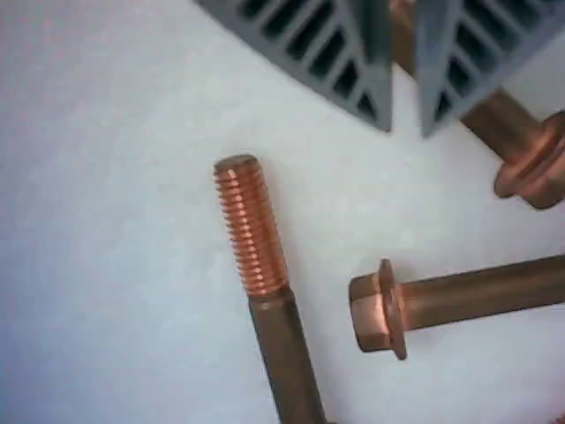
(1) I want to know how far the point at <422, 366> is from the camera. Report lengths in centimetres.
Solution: 17.0 cm
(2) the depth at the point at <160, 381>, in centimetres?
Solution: 16.8 cm
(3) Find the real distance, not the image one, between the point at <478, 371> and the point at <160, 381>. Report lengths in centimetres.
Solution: 13.3 cm
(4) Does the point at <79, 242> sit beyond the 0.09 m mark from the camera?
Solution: yes
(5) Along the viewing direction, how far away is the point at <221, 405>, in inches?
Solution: 6.6 in
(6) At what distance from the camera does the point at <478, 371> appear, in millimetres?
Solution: 169 mm
